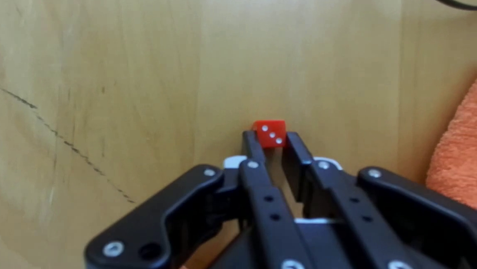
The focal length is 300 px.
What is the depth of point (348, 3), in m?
0.19
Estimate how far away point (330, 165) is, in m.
0.13
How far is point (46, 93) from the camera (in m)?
0.17
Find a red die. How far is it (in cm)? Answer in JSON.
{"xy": [271, 133], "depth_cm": 16.7}
